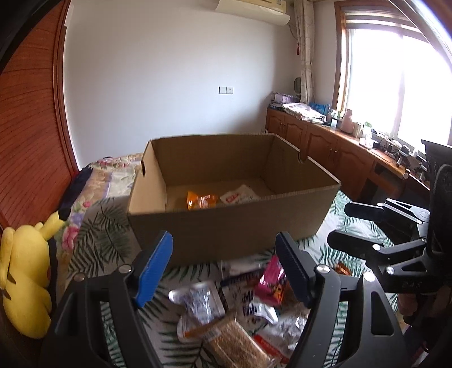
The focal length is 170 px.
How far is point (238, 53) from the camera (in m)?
1.556
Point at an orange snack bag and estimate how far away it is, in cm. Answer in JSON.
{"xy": [201, 199], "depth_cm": 35.1}
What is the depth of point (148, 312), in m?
0.172
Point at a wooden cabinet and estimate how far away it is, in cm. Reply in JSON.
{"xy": [339, 158], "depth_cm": 121.5}
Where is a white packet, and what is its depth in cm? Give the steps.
Pixel: (239, 195)
Edges: (220, 199), (253, 191)
Span in pixels = sqrt((253 - 220)^2 + (199 - 191)^2) = 34 px
Real span ≈ 7.9 cm
Distance from the camera = focal length * real span / span in pixels = 170 * 7.9 / 34 = 39.5 cm
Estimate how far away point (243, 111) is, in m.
2.010
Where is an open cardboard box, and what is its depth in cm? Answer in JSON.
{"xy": [232, 226], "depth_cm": 20.6}
